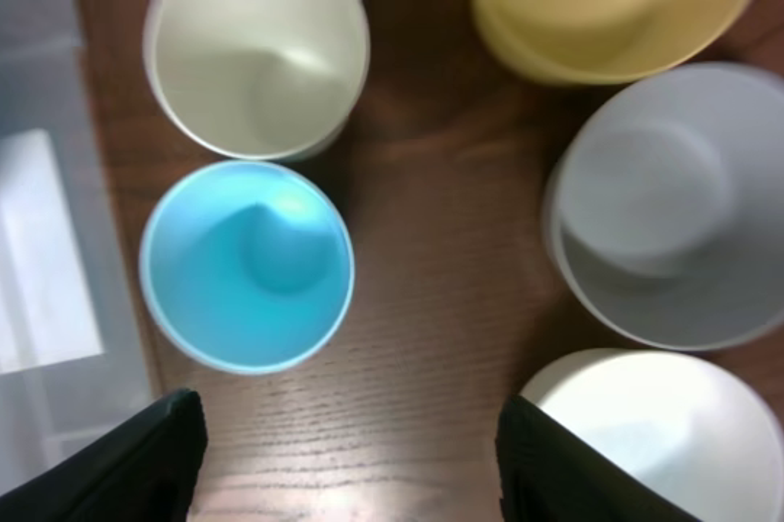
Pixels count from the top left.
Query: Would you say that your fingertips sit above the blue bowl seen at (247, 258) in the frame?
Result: no
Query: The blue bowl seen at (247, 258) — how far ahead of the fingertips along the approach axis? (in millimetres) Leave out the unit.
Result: 154
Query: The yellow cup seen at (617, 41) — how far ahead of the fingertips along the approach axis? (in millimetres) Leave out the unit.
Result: 184
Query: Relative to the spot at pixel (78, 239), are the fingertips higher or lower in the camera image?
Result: lower
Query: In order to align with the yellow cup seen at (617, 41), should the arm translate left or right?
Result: right
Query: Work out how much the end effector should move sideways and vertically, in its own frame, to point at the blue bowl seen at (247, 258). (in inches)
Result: 2.0 left, 1.3 down
